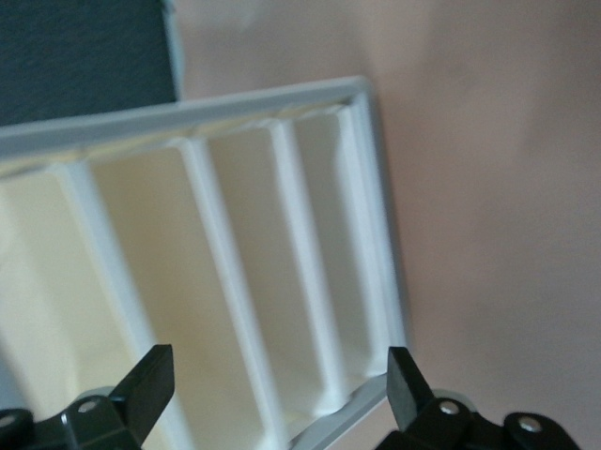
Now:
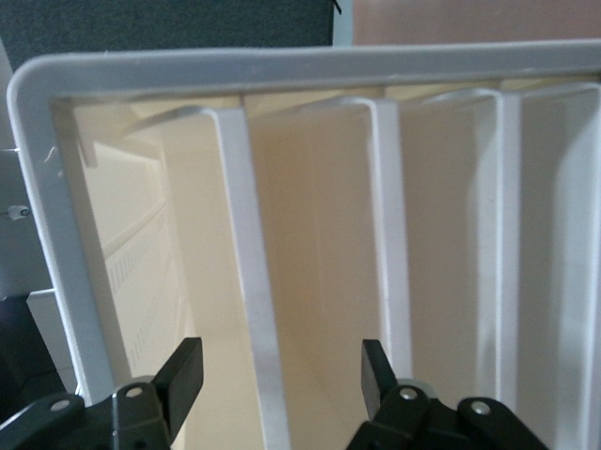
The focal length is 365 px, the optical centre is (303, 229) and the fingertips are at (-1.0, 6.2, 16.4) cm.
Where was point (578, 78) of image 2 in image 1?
[330, 103]
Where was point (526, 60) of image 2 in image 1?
[287, 98]
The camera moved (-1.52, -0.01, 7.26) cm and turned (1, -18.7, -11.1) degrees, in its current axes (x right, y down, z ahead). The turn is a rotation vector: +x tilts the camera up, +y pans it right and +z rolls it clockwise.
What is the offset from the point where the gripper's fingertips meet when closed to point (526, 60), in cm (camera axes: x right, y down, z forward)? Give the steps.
Match in image 1: (287, 98)
Lens distortion: small
Corrected for the turn = (287, 98) rotated by (-1, 18.7, 11.1) degrees = (435, 110)
Parallax in x = 435 - 526 = -91 px
Pixels from centre = 435 - 303 = 132 px
Depth = (focal length * move right - pixels from centre * move ahead) / parallax = (365 * (-1.52) - 132 * 7.26) / (-91) = (-554.8 - 958.32) / (-91) = -1513.12 / (-91) = 16.6 cm
Right of the camera ≈ 10.3 cm
Down from the camera ≈ -7.8 cm
Offset = (right, down, depth) - fingertips = (10.3, -7.8, 16.6) - (-1.0, 6.2, 16.4) = (11.3, -14.0, 0.2) cm
Between the fingers? no
